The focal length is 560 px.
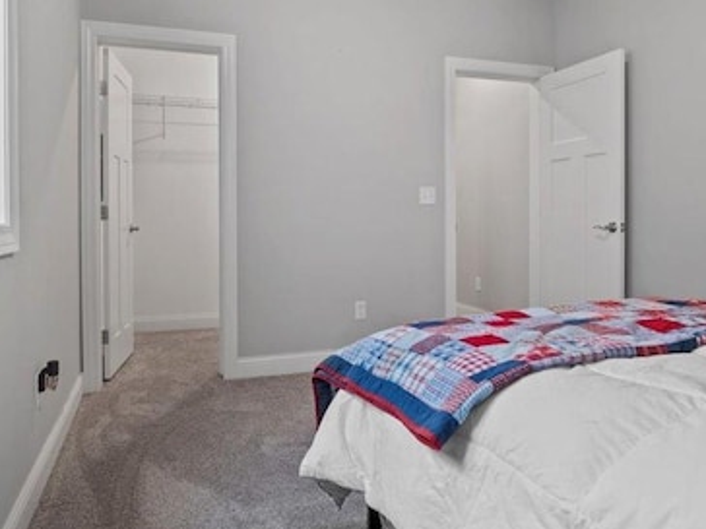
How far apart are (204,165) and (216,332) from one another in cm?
142

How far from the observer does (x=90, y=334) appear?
294 cm

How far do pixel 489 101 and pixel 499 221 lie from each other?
41.5 inches

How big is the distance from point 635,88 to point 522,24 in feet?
3.09

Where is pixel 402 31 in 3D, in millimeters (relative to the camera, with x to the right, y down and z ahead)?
(310, -1476, 3458)

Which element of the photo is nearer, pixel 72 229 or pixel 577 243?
pixel 72 229

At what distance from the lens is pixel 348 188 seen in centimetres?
339

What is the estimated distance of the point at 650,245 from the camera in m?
3.24

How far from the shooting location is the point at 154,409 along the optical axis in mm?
2716

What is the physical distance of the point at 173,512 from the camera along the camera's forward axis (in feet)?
5.85

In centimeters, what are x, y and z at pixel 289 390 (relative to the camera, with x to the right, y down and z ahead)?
(-34, 66, 302)

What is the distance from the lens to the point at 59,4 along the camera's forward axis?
224 cm

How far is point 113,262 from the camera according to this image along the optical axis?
326 cm

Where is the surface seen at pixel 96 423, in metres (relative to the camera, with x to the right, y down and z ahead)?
(-1.15, 0.70, 2.53)

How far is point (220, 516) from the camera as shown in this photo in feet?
5.80

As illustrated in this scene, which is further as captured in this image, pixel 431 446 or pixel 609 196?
pixel 609 196

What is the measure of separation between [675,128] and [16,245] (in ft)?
10.4

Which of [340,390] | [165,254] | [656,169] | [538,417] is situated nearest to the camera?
[538,417]

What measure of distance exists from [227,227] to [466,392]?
2.28 meters

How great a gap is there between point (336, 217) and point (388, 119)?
709mm

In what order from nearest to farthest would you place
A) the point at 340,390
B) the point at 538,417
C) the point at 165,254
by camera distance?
the point at 538,417, the point at 340,390, the point at 165,254

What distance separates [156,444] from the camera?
230 centimetres

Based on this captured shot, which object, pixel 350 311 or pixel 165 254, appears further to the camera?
pixel 165 254
